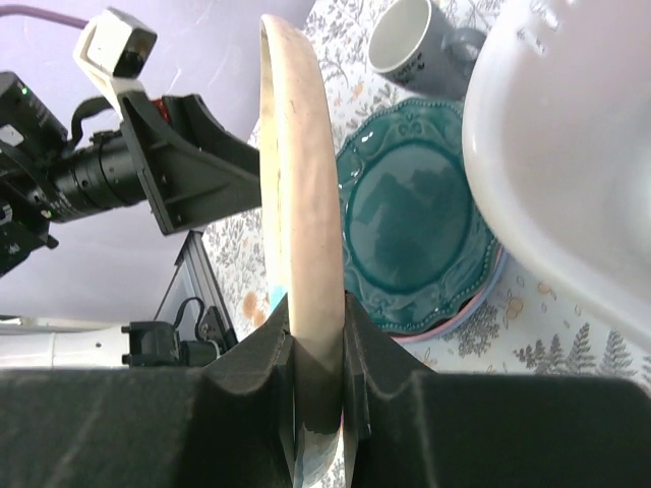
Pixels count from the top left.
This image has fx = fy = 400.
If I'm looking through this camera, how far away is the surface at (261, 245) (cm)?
61.1

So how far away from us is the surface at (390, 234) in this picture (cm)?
37.2

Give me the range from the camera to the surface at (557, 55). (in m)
0.185

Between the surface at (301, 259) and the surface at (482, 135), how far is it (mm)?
121

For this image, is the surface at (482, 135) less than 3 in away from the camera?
no

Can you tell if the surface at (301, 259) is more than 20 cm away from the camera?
no

